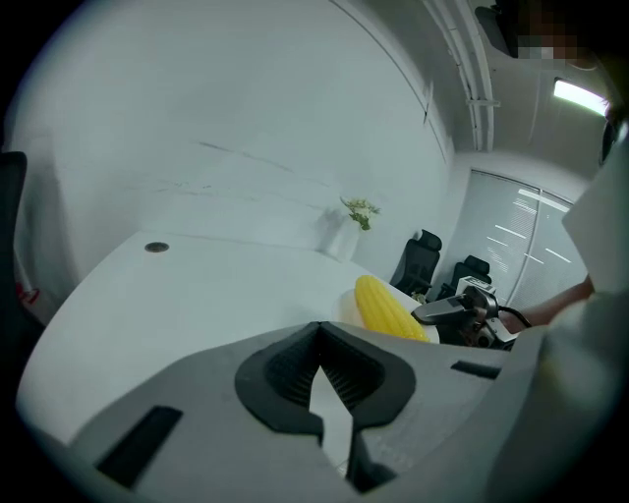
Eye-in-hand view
<question>Work out how far point <251, 307> is from the camera's viewpoint. Roughly is fine.</question>
<answer>26 centimetres</answer>
<question>Point <334, 159> — depth? Roughly is fine.</question>
<answer>64 centimetres</answer>
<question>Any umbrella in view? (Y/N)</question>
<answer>N</answer>
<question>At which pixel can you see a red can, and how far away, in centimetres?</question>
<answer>no red can in this image</answer>
<question>Say the depth of the corn. Roughly is fine.</question>
<answer>17 centimetres</answer>
<question>Point to a plant, then give the depth in centimetres.</question>
<answer><356, 215>, 66 centimetres</answer>
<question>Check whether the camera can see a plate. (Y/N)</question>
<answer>N</answer>
